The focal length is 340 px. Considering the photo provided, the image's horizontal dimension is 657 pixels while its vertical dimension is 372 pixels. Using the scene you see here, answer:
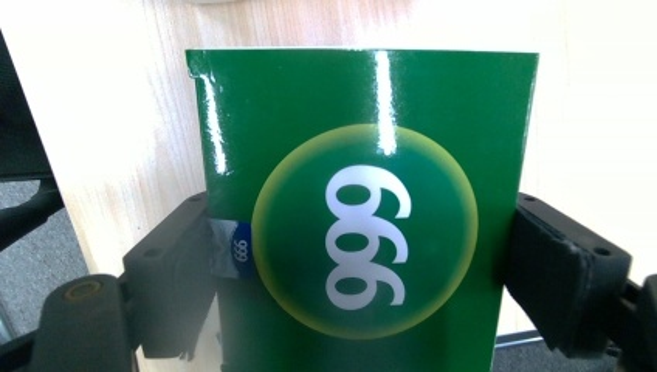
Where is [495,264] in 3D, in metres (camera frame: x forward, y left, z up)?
(0.084, -0.042, -0.020)

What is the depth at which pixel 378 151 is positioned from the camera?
0.244 feet

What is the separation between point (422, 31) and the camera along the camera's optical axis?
191 millimetres

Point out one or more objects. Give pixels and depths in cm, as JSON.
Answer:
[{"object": "yellow-ringed disc", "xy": [364, 236], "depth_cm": 7.9}]

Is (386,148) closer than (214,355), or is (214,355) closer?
(386,148)

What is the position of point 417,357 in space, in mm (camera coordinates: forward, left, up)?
(88, -24, -45)

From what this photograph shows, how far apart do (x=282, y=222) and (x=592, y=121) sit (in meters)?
0.222

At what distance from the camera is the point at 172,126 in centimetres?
20.2

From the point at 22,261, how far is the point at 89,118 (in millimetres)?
1062

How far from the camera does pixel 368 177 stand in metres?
0.076

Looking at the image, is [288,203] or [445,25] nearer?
[288,203]

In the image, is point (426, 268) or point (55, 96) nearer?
point (426, 268)

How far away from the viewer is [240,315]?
86 mm

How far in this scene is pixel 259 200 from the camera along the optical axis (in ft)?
0.256

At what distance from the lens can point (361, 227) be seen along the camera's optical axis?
78 mm

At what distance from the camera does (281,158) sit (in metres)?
0.076

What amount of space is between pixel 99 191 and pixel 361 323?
20.2cm

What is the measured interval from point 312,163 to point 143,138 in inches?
6.71
